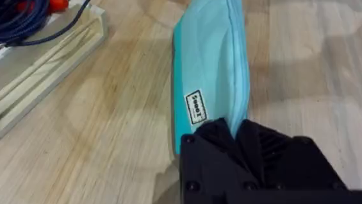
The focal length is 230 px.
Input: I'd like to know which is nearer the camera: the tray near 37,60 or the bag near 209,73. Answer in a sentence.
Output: The bag is closest.
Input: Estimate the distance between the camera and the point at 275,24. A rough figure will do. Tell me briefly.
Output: About 41 cm.
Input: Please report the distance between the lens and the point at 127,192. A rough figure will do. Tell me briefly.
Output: Depth: 22 cm.
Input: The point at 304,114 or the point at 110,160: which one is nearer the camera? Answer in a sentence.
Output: The point at 110,160 is closest.
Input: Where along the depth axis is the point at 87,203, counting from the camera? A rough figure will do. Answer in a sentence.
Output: The point at 87,203 sits about 20 cm away.
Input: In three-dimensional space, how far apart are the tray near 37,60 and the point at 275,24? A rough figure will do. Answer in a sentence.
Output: I'd say 37 cm.
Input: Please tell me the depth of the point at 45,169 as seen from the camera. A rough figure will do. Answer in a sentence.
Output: It's 21 cm away.
